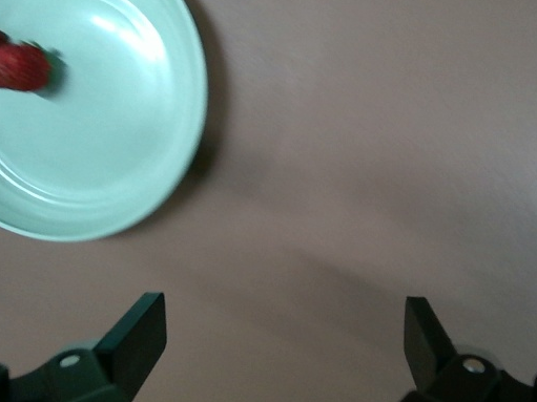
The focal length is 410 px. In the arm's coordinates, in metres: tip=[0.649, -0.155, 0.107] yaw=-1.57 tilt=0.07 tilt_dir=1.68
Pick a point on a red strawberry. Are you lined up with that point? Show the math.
Red strawberry: pixel (19, 66)
Spot straight below the gripper: (307, 242)
Offset right in the image ≈ -0.170 m
Offset up in the image ≈ 0.117 m
Image right, in the arm's axes = (cos(yaw), sin(yaw)) = (cos(-1.57), sin(-1.57)) = (0.001, -1.000)
Image up, in the arm's axes = (-sin(yaw), cos(yaw)) = (1.000, 0.001)
Move = offset right * image right + offset up * image up = -0.170 * (0.001, -1.000) + 0.117 * (1.000, 0.001) = (0.117, 0.170) m
Goal = tip + move = (0.649, -0.155) + (0.117, 0.170) = (0.766, 0.015) m
Length of the move = sqrt(0.117^2 + 0.170^2) = 0.206 m
Lined up (within 0.02 m)? 0.206 >= 0.02, so no
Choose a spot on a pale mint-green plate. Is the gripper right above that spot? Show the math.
Pale mint-green plate: pixel (75, 160)
Spot straight below the gripper: (307, 242)
Offset right in the image ≈ -0.154 m
Offset up in the image ≈ 0.058 m
Image right, in the arm's axes = (cos(yaw), sin(yaw)) = (cos(-1.57), sin(-1.57)) = (0.001, -1.000)
Image up, in the arm's axes = (-sin(yaw), cos(yaw)) = (1.000, 0.001)
Move = offset right * image right + offset up * image up = -0.154 * (0.001, -1.000) + 0.058 * (1.000, 0.001) = (0.058, 0.154) m
Goal = tip + move = (0.649, -0.155) + (0.058, 0.154) = (0.707, -0.001) m
Length of the move = sqrt(0.058^2 + 0.154^2) = 0.165 m
Lined up (within 0.02 m)? 0.165 >= 0.02, so no
